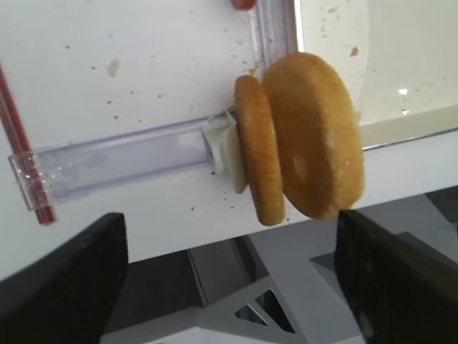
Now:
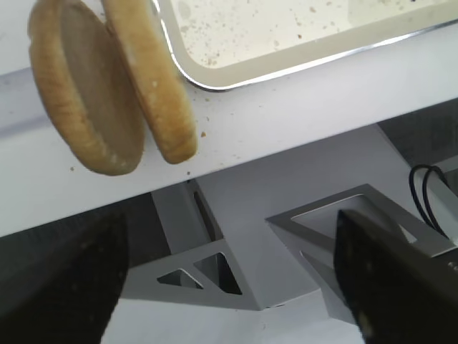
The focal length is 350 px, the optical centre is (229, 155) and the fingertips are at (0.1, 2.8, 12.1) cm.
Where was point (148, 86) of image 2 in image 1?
[341, 163]
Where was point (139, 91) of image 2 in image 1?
[330, 166]
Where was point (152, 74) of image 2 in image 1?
[346, 155]
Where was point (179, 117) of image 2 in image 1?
[357, 188]
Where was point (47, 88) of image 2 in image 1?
[260, 159]
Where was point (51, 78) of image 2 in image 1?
[265, 152]
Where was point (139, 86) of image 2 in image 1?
[331, 162]
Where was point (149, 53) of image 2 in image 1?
[348, 139]
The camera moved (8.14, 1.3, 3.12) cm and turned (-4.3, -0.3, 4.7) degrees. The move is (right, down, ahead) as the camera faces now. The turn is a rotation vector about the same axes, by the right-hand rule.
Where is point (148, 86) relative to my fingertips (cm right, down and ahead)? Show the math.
In image 1: (341, 163)
Lens distortion: small
With the camera's turn undone = (341, 163) rotated by (4.3, 0.3, -4.7) degrees = (342, 127)
Disparity in x = 342 − 148 = 194 px
Pixels from centre = 342 − 229 = 113 px
Depth = (focal length × move right − pixels from centre × move ahead) / disparity = (350 × 8.14 − 113 × 3.12) / 194 = (2849 − 352.56) / 194 = 2496.44 / 194 = 12.9 cm
Right of the camera = (x − centre x) × depth / focal length = (148 − 229) × 12.9 / 350 = -3.0 cm
Down from the camera = (y − centre y) × depth / focal length = (86 − 155) × 12.9 / 350 = -2.5 cm
Offset = (right, down, depth) − fingertips = (-3.0, -2.5, 12.9) − (0.1, 2.8, 12.1) = (-3.1, -5.3, 0.8) cm
Would the fingertips close on that exact spot? no
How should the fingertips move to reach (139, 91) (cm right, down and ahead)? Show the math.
In image 1: (330, 166)
Lens distortion: small
With the camera's turn undone = (330, 166) rotated by (4.3, 0.3, -4.7) degrees = (332, 131)
Disparity in x = 332 − 139 = 193 px
Pixels from centre = 332 − 229 = 103 px
Depth = (focal length × move right − pixels from centre × move ahead) / disparity = (350 × 8.14 − 103 × 3.12) / 193 = (2849 − 321.36) / 193 = 2527.64 / 193 = 13.1 cm
Right of the camera = (x − centre x) × depth / focal length = (139 − 229) × 13.1 / 350 = -3.4 cm
Down from the camera = (y − centre y) × depth / focal length = (91 − 155) × 13.1 / 350 = -2.4 cm
Offset = (right, down, depth) − fingertips = (-3.4, -2.4, 13.1) − (0.1, 2.8, 12.1) = (-3.5, -5.2, 1.0) cm
Would the fingertips close on that exact spot? no
